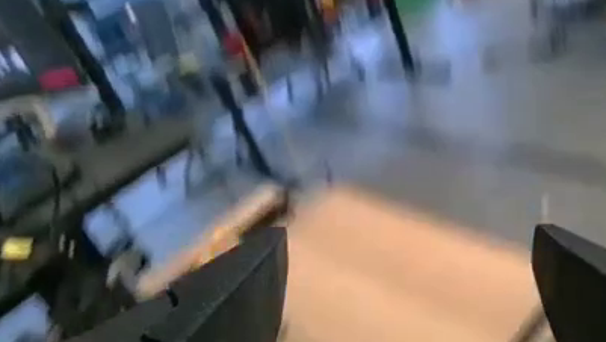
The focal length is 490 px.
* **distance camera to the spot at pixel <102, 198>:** 1154 millimeters
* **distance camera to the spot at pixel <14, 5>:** 1053 millimeters
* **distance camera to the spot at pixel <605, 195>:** 1792 millimeters
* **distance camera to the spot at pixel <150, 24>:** 3171 millimeters
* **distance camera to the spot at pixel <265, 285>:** 92 millimeters
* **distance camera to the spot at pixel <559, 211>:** 1843 millimeters
